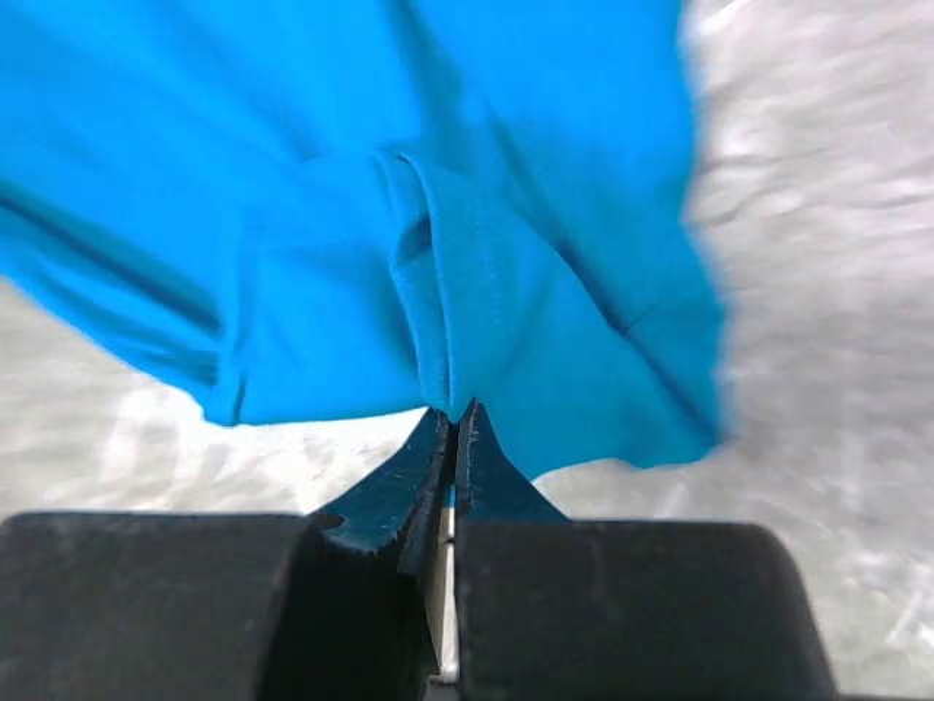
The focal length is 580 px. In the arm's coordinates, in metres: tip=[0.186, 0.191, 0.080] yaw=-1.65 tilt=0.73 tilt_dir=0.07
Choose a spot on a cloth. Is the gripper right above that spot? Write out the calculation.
Cloth: at (310, 211)
Spot straight below the gripper: (470, 399)
Offset right in the picture ≈ -0.063 m
Offset up in the picture ≈ 0.058 m
Picture right, in the arm's axes = (cos(yaw), sin(yaw)) = (cos(-1.65), sin(-1.65)) = (-0.079, -0.997)
Picture up, in the arm's axes = (-sin(yaw), cos(yaw)) = (0.997, -0.079)
Move = offset right × picture right + offset up × picture up = -0.063 × (-0.079, -0.997) + 0.058 × (0.997, -0.079) = (0.063, 0.058) m
Goal = tip + move = (0.186, 0.191) + (0.063, 0.058) = (0.249, 0.249) m
Length of the move = √(0.063² + 0.058²) = 0.086 m
Lined up (within 0.02 m)? 0.086 ≥ 0.02, so no
